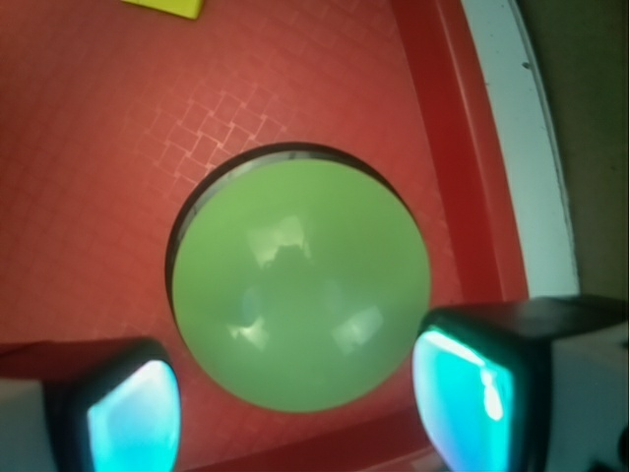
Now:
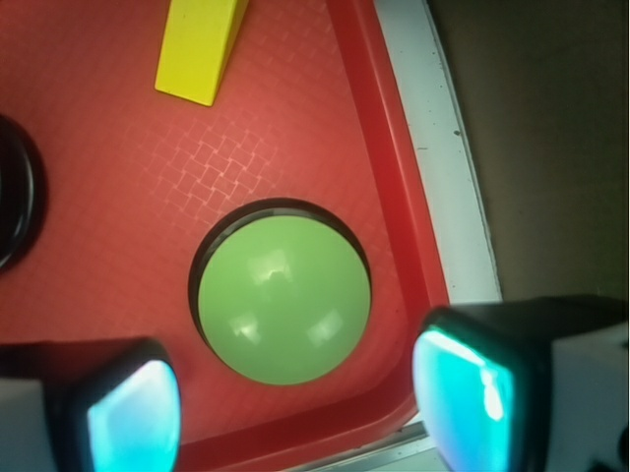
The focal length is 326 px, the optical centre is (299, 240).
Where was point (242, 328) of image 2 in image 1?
[242, 327]
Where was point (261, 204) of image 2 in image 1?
[266, 149]
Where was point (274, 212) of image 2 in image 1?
[285, 157]
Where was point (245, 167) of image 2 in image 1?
[244, 103]
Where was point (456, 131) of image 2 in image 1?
[524, 63]
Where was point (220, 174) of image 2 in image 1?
[210, 113]
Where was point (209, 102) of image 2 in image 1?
[193, 14]
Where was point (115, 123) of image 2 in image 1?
[68, 48]
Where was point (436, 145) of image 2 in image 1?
[501, 79]
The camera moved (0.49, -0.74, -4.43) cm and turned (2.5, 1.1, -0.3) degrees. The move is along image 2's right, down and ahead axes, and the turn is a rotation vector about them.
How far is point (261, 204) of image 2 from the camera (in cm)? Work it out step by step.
In image 1: (266, 149)
Lens distortion: small
With the camera's turn undone = (266, 149) rotated by (-2.5, -1.1, 0.3) degrees = (261, 164)
Shift in y = 164 - 204 = -40 px
Pixels from centre = 164 - 240 = -76 px
Depth = (focal length · move down - pixels from centre · move ahead) / shift = (326 · (-0.74) - (-76) · (-4.43)) / (-40) = (-241.24 - 336.68) / (-40) = -577.92 / (-40) = 14.4 cm
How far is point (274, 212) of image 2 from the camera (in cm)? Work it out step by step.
In image 1: (285, 157)
Lens distortion: small
With the camera's turn undone = (285, 157) rotated by (-2.5, -1.1, 0.3) degrees = (279, 172)
Shift in y = 172 - 212 = -40 px
Pixels from centre = 172 - 240 = -68 px
Depth = (focal length · move down - pixels from centre · move ahead) / shift = (326 · (-0.74) - (-68) · (-4.43)) / (-40) = (-241.24 - 301.24) / (-40) = -542.48 / (-40) = 13.6 cm
